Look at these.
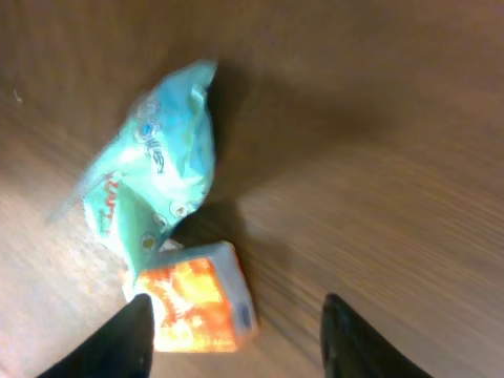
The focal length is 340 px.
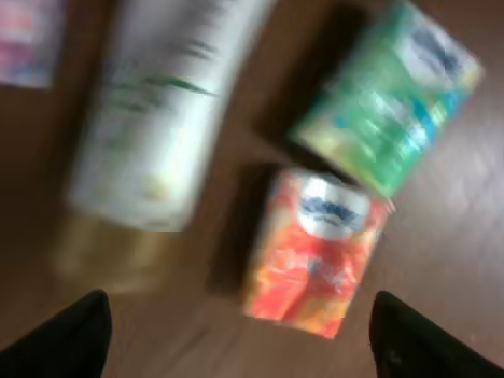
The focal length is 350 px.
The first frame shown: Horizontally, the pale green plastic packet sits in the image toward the left.
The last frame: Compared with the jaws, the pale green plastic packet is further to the right in the image.
